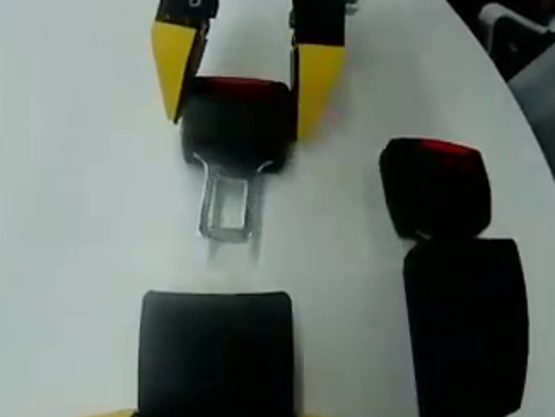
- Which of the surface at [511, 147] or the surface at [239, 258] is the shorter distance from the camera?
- The surface at [239, 258]
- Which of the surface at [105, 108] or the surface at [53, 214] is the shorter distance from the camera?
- The surface at [53, 214]
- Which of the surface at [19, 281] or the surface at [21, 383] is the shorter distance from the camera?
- The surface at [21, 383]
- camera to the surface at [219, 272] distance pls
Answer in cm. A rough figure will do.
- 14 cm
